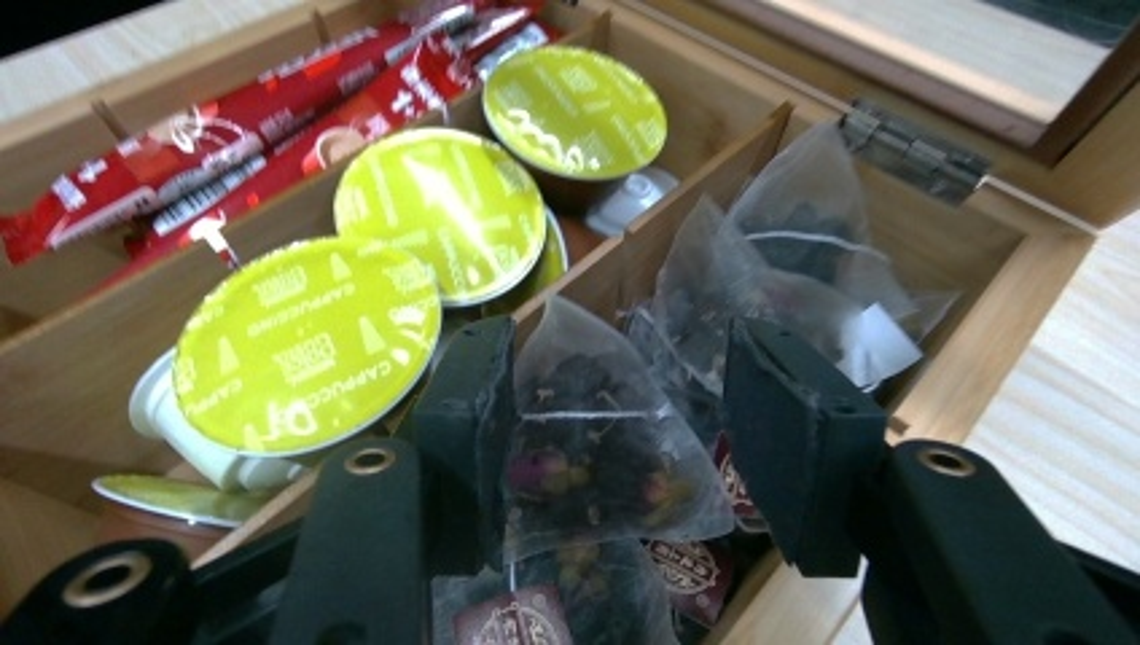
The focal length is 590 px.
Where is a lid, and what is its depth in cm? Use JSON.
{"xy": [307, 342], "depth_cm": 11.3}
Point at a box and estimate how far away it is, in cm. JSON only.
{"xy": [996, 248], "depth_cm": 14.3}
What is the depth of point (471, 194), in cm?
15.2
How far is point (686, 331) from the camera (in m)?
0.134
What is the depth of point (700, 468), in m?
0.122
